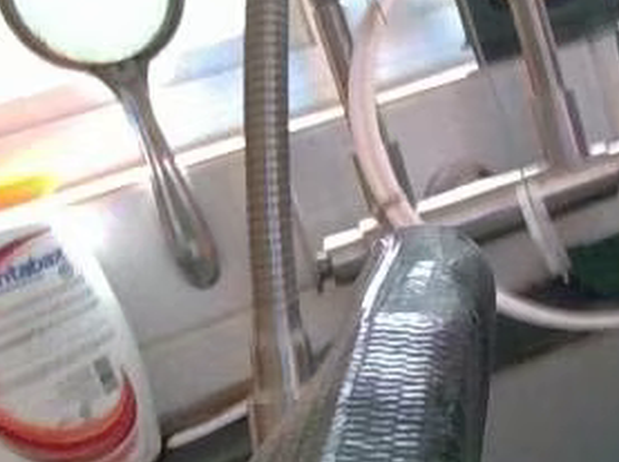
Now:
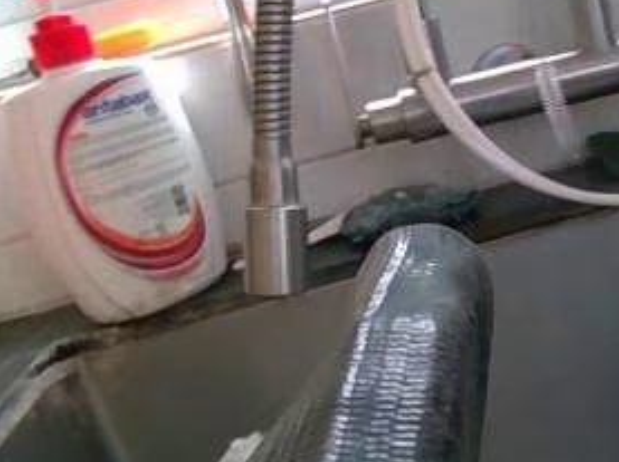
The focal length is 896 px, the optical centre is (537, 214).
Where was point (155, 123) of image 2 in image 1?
[71, 287]
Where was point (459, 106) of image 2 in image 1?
hidden
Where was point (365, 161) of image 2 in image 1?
[319, 306]
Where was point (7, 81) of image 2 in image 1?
out of view
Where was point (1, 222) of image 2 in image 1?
out of view
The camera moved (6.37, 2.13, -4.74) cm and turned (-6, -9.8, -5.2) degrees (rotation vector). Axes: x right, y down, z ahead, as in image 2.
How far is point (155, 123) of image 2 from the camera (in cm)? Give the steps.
Same point in image 1: (71, 287)
Lens distortion: small
Without the rotation = (71, 287) rotated by (6, 9.8, 5.2) degrees = (251, 158)
Parallax in x = 251 − 155 = 96 px
Pixels from centre = 251 − 537 = -286 px
Depth = (focal length × move right − pixels from centre × move ahead) ÷ parallax = (896 × 6.37 − (-286) × (-4.74)) ÷ 96 = (5707.52 − 1355.64) ÷ 96 = 4351.88 ÷ 96 = 45.3 cm
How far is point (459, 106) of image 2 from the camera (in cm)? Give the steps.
Same point in image 1: hidden, so can't triangulate
Depth by eye ≈ 46.8 cm
